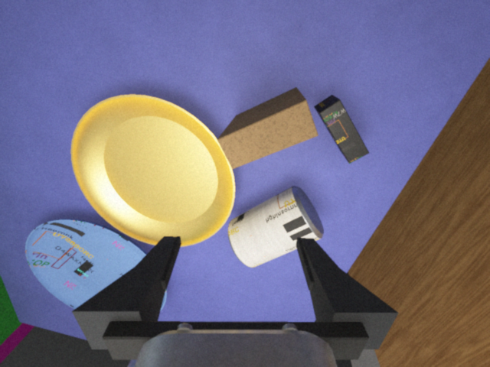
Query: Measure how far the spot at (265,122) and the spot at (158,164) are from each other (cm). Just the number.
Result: 20.1
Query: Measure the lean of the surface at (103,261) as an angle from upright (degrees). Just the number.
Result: 90
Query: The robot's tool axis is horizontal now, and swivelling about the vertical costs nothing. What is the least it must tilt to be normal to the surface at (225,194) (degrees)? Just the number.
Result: 52
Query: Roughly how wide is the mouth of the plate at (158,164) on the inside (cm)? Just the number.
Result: 22.2
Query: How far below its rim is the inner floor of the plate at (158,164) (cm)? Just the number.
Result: 2.4
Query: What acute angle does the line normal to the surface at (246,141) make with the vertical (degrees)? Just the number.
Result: 0
